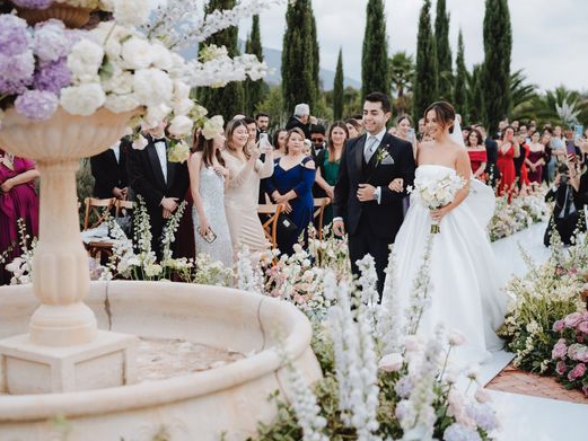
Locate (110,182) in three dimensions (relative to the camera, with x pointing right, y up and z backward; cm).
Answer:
(-204, 43, -841)

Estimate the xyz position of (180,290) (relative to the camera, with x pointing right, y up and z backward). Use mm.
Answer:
(-533, -327, -3556)

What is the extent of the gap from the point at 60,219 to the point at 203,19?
3.02ft

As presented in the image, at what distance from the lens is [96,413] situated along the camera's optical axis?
2.16 meters

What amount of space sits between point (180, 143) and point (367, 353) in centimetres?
131

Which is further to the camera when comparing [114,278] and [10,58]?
[114,278]

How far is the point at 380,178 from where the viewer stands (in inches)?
268

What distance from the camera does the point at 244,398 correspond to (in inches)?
95.2

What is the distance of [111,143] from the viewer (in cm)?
278

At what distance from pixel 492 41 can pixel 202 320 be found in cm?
3029

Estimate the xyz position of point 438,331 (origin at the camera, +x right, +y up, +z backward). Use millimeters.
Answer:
(500, -383, -2631)

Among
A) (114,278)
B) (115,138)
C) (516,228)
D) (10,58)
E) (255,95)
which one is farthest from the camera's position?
(255,95)

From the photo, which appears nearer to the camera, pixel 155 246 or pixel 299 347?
pixel 299 347

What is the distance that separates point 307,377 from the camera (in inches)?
106

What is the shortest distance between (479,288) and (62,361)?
469cm

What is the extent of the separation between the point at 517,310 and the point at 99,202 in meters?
4.38

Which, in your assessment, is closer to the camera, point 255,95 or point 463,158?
point 463,158

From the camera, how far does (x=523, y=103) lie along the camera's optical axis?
4184cm

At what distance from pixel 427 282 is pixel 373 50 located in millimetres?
25180

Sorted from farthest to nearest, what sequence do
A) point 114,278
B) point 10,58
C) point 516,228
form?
point 516,228 → point 114,278 → point 10,58

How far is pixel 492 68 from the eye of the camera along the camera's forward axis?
3131cm

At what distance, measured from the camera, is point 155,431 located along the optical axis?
2.22 m

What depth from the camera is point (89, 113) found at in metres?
2.37
